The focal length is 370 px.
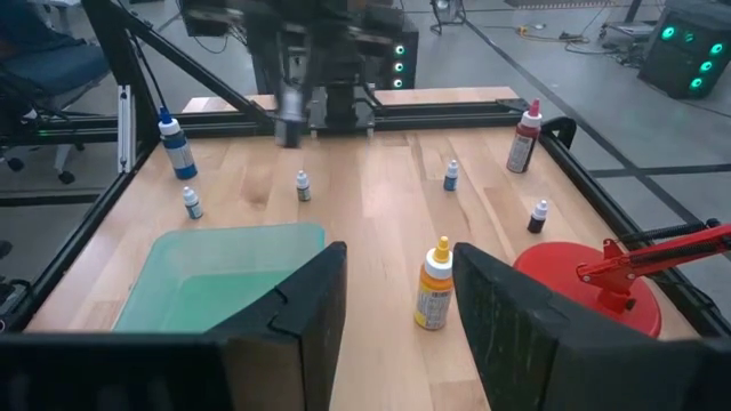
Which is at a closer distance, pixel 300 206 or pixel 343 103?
pixel 300 206

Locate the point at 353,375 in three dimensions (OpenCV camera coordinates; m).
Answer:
(-0.010, 0.163, 0.355)

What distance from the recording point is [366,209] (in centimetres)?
54.5

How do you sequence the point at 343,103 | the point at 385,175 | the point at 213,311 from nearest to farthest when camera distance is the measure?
the point at 213,311 → the point at 385,175 → the point at 343,103

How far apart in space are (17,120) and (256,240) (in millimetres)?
596

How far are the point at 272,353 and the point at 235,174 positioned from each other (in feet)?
2.00

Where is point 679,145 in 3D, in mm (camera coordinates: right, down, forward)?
(2113, -399, 2467)

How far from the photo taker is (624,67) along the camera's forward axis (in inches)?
141.97

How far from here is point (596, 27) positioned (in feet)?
14.45

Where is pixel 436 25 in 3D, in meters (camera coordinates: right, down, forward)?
(0.932, -2.301, 4.741)

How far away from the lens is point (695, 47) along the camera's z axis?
2959mm

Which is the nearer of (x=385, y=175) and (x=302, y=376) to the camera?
(x=302, y=376)

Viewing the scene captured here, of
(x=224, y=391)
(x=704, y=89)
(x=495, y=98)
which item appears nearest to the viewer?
(x=224, y=391)

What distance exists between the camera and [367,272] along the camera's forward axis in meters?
0.45

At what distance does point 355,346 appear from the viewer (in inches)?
14.88

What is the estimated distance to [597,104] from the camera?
297.1 cm

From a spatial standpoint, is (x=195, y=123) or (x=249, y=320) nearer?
(x=249, y=320)

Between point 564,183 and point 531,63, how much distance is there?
12.044 feet

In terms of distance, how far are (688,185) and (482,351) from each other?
275.9cm

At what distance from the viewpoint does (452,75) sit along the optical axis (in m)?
3.43

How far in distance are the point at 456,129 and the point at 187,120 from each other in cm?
53.0

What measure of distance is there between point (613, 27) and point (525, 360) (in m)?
5.49

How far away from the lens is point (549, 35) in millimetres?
4344
